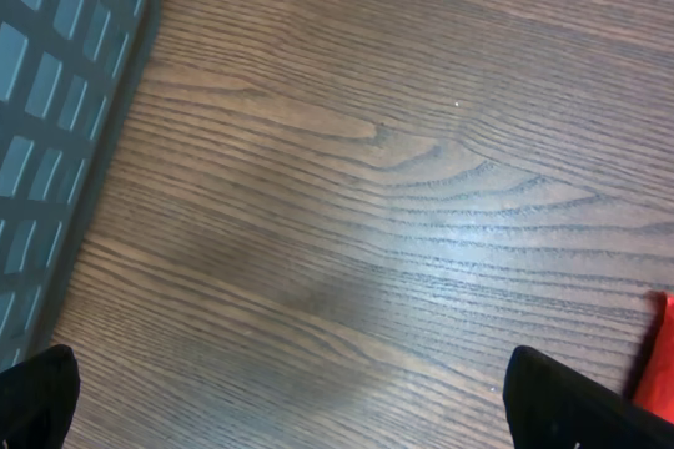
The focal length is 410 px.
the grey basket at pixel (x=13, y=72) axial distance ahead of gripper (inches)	3
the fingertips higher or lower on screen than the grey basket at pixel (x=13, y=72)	lower
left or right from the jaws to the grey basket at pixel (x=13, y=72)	left
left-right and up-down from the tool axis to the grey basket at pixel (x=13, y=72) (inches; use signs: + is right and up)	-4, 2
